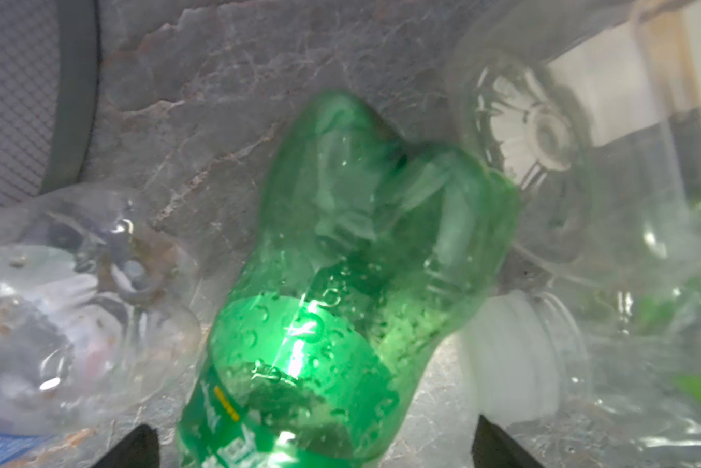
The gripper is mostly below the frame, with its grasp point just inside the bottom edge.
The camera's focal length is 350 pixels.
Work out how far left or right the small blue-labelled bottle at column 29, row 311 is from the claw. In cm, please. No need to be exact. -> 7 cm left, more or less.
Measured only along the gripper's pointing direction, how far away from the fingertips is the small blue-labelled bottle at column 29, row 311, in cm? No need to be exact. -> Approx. 1 cm.
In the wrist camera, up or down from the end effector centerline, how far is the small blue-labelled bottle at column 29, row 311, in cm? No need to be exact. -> The small blue-labelled bottle at column 29, row 311 is 4 cm up.
